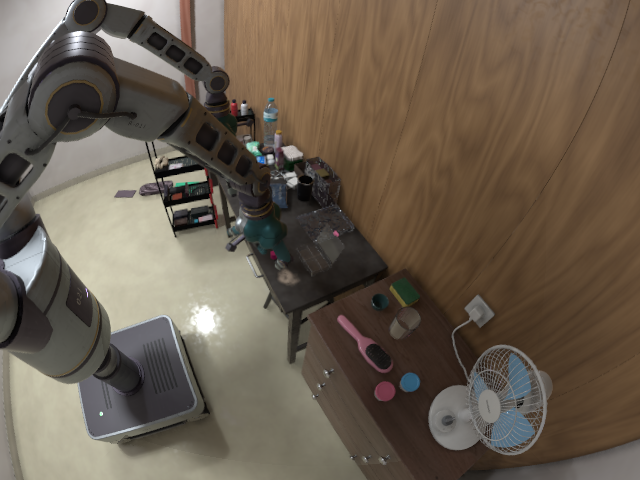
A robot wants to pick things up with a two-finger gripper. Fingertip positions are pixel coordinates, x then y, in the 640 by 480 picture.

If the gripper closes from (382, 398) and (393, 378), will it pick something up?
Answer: No

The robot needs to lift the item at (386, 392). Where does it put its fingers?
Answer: [[375, 382], [389, 403]]

